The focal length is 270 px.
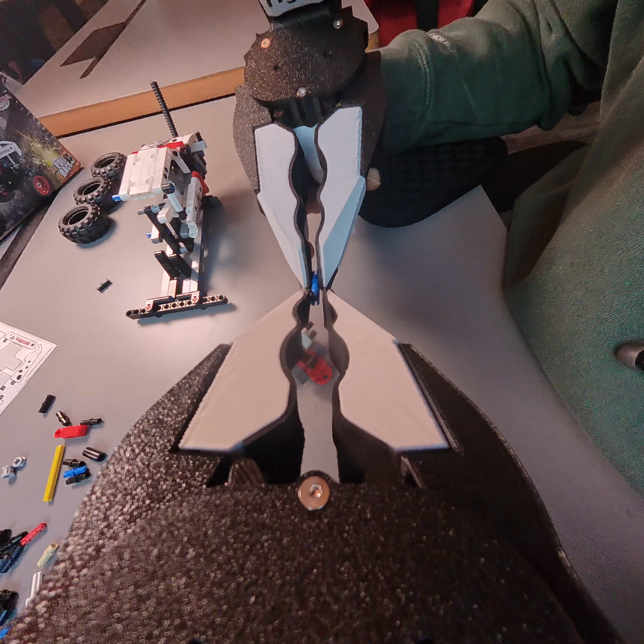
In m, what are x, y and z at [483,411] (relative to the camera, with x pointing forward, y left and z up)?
(0.188, -0.112, -0.062)

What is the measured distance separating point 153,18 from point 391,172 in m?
0.908

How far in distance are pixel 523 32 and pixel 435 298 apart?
9.87 inches

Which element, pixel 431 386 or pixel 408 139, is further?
pixel 408 139

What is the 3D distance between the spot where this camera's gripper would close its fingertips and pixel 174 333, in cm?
18.2

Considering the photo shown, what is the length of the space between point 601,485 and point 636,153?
0.594 ft

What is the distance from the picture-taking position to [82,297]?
30.6 centimetres

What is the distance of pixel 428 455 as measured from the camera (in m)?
0.063

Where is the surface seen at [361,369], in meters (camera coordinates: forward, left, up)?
(0.087, -0.013, -0.015)

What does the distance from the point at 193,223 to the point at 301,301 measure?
19.4 cm

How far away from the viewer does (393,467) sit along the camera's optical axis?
60 millimetres

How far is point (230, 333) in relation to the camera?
252 millimetres

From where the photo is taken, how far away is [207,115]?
46.6 centimetres

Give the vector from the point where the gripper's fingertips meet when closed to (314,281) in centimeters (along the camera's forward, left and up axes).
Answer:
(0.2, 0.4, 0.9)

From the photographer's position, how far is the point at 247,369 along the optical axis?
0.086 m

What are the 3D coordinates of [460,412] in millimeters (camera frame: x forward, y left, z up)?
(73, -37, -24)

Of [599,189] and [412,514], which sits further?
[599,189]

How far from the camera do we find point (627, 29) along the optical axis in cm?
17.8

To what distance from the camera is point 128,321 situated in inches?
10.95

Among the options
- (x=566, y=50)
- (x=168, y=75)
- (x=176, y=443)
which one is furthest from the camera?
(x=168, y=75)

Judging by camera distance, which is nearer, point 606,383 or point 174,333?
point 606,383

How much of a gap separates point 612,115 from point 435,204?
127mm

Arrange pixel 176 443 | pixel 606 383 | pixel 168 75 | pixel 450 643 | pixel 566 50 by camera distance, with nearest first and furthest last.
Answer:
pixel 450 643 → pixel 176 443 → pixel 606 383 → pixel 566 50 → pixel 168 75

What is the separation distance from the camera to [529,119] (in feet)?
0.940

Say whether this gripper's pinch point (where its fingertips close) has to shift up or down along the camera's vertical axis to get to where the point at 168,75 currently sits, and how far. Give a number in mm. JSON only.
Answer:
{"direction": "up", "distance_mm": 434}

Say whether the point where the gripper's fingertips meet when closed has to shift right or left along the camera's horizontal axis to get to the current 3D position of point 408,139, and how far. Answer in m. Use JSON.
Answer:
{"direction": "right", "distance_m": 0.088}

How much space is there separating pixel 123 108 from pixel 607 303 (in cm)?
72.3
